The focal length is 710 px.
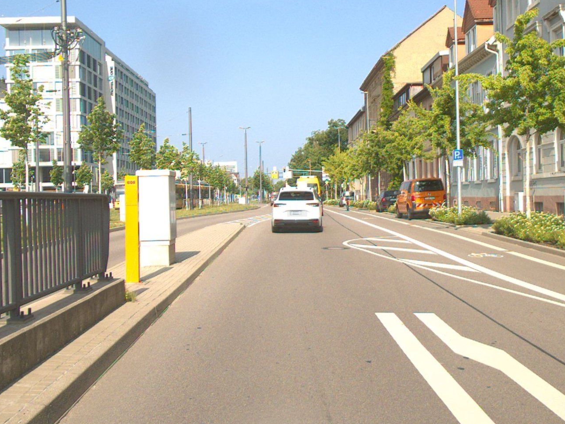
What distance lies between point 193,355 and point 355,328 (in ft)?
7.29

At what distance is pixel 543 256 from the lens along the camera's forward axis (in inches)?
660

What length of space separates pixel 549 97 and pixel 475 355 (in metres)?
15.6

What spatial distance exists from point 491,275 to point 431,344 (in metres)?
6.36

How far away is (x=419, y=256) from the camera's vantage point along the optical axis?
1681cm

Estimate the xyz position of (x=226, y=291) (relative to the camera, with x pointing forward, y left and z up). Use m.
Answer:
(11.28, 0.88, -1.20)

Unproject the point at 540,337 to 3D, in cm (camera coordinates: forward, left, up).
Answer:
(784, -285, -132)

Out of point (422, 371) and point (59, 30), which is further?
point (59, 30)

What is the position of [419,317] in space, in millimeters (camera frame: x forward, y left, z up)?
(9012, -1732, -1277)

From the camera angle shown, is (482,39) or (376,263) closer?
(376,263)

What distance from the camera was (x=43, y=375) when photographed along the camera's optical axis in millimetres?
5558

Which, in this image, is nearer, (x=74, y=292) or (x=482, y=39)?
(x=74, y=292)

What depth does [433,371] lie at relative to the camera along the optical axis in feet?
20.9

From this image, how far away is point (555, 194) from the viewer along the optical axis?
29.3 meters

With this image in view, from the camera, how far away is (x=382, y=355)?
6967 mm

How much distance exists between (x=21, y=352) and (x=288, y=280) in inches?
298

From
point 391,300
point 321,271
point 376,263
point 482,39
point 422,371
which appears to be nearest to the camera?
point 422,371

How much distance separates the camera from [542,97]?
2183 centimetres

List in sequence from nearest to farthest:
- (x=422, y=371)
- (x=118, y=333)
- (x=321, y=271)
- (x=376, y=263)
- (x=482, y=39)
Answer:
(x=422, y=371)
(x=118, y=333)
(x=321, y=271)
(x=376, y=263)
(x=482, y=39)

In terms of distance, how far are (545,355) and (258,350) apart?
284 centimetres

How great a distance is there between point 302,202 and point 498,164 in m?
16.6

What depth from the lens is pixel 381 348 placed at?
722 cm

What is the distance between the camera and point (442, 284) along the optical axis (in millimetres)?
12187
